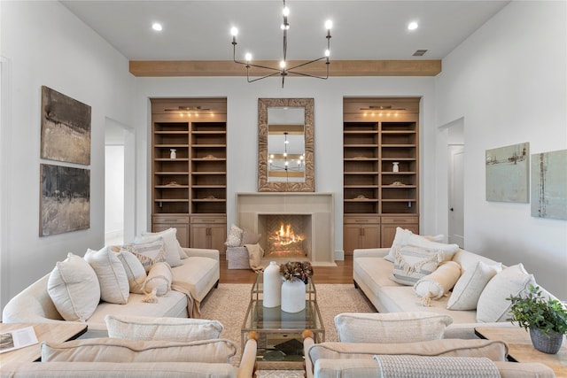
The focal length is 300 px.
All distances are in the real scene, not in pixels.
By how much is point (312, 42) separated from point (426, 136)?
110 inches

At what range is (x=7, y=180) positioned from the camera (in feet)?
9.41

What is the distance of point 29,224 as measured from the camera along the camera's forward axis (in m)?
3.10

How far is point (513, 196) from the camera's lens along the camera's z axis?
135 inches

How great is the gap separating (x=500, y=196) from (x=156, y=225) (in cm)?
557

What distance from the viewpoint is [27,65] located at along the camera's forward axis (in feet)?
10.1

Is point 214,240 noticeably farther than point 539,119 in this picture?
Yes

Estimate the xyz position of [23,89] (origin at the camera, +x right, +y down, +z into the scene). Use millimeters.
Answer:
(-2666, -1017, 3033)

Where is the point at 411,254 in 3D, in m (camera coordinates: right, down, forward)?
(1.23, 0.63, 2.84)

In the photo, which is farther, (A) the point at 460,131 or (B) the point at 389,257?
(A) the point at 460,131

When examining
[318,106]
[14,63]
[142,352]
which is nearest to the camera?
[142,352]

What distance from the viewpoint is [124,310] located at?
2096mm

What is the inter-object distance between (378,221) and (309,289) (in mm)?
3383

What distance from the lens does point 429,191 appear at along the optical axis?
18.2 ft

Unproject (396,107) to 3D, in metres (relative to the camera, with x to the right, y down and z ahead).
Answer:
(2.19, -1.58, 5.73)

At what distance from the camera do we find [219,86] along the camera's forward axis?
554 cm

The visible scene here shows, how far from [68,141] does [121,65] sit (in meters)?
2.03

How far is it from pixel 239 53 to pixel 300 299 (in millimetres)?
4149

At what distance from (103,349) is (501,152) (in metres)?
4.35

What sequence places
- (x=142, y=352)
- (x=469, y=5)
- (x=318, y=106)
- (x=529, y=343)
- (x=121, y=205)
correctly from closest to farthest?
(x=142, y=352), (x=529, y=343), (x=469, y=5), (x=318, y=106), (x=121, y=205)

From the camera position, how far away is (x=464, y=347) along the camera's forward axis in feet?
3.41

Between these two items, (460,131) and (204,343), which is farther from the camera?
(460,131)

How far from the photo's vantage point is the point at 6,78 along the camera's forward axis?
285cm
